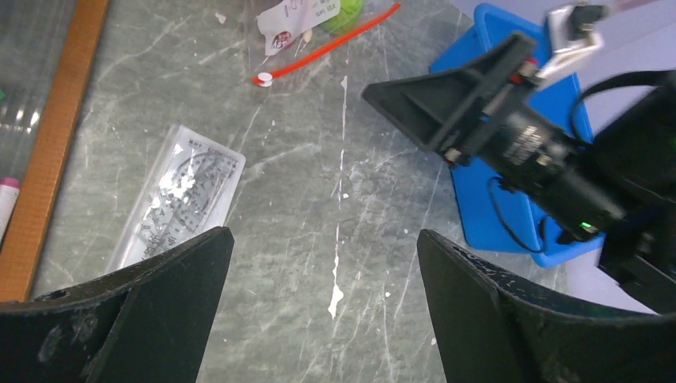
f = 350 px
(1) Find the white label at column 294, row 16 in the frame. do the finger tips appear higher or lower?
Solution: The finger tips are lower in the frame.
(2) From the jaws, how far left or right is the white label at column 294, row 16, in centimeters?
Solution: Looks like 4.4 cm to the left.
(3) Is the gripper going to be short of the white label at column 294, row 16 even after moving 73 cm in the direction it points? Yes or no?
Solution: No
